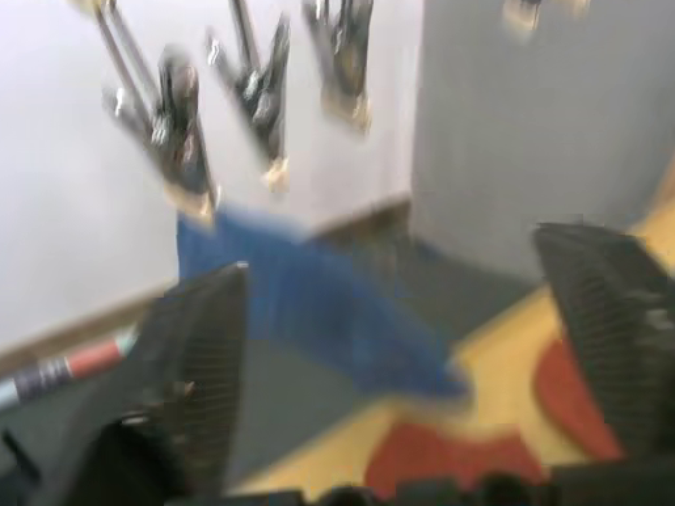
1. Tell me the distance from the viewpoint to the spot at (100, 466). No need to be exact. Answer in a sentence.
The spot at (100, 466) has a depth from the camera of 6 centimetres.
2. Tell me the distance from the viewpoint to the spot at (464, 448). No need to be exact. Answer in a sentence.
The spot at (464, 448) has a depth from the camera of 29 centimetres.
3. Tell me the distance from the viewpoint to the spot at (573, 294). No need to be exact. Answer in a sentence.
The spot at (573, 294) has a depth from the camera of 9 centimetres.
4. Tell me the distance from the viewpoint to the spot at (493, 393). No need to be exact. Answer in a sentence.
The spot at (493, 393) has a depth from the camera of 32 centimetres.
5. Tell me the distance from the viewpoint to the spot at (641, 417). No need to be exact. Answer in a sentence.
The spot at (641, 417) has a depth from the camera of 7 centimetres.
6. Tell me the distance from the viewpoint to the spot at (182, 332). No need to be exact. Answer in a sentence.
The spot at (182, 332) has a depth from the camera of 7 centimetres.
